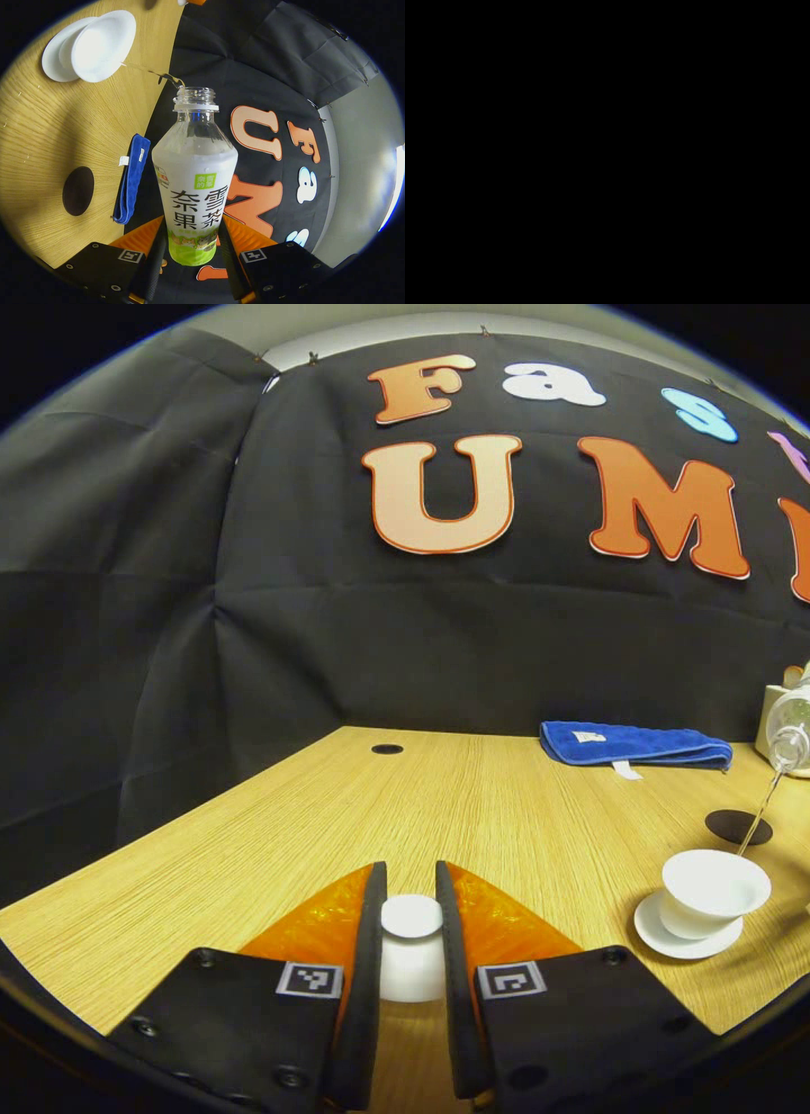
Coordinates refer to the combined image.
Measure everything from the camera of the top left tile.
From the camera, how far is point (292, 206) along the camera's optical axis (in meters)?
0.614

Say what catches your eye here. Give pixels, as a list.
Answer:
- uncapped water bottle (195,180)
- teacup (103,45)

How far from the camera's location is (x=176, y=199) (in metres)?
0.086

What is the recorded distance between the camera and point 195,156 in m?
0.075

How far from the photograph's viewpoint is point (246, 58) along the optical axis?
2.231 ft

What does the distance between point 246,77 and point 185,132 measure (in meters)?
0.879

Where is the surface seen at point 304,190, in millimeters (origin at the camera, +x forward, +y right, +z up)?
(680, 625, -255)

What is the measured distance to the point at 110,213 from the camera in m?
0.297

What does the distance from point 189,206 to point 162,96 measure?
670 millimetres

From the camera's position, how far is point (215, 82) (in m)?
0.696

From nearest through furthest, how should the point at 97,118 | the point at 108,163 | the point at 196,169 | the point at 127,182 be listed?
1. the point at 196,169
2. the point at 97,118
3. the point at 108,163
4. the point at 127,182

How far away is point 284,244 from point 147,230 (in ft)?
0.354

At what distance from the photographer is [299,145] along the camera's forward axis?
76.9 cm

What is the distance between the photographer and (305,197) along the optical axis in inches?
26.34

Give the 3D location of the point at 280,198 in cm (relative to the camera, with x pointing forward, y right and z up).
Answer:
(60.0, 38.6, -25.5)

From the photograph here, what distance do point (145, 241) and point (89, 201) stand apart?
0.197 meters

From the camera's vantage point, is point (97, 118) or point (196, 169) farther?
point (97, 118)

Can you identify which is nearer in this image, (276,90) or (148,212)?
(148,212)
